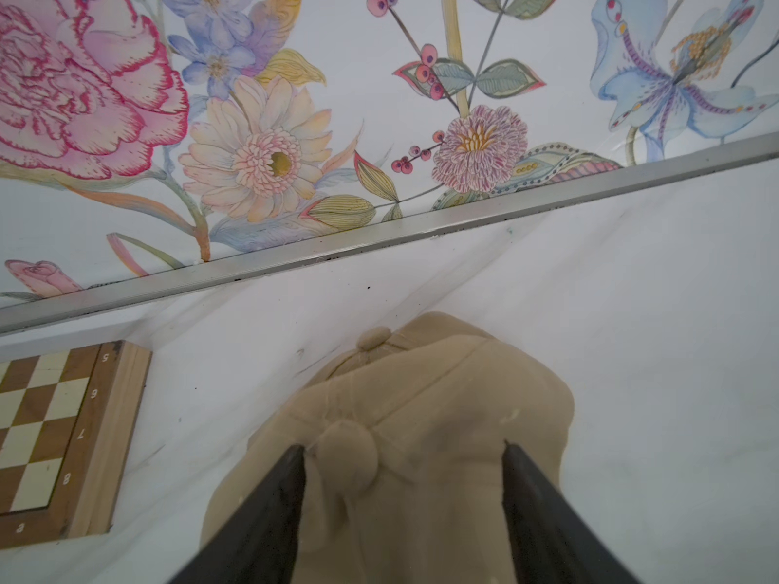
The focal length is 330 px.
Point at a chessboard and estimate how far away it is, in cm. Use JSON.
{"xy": [41, 414], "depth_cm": 22.7}
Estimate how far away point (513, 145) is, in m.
0.307
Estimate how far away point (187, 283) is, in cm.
32.7
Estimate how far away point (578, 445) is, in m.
0.207
